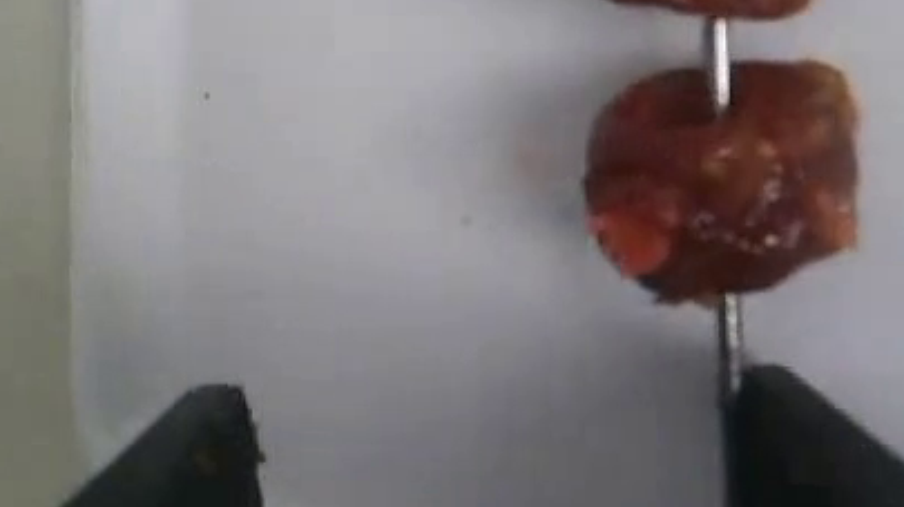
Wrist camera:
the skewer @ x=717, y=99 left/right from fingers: 2.2 cm right
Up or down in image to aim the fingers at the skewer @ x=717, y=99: up
